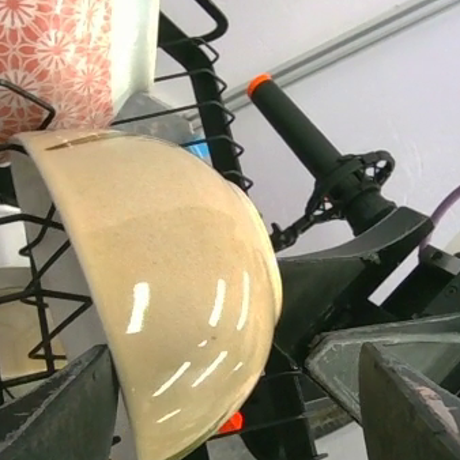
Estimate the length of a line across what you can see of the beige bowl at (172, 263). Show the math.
Physical span ~ 9.1 cm
Edge pixels: (112, 131), (212, 434)
Span in pixels = sqrt((212 - 112)**2 + (434 - 131)**2) = 319 px
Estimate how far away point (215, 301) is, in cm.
15.4
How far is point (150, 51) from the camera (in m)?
0.225
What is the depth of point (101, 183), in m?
0.151
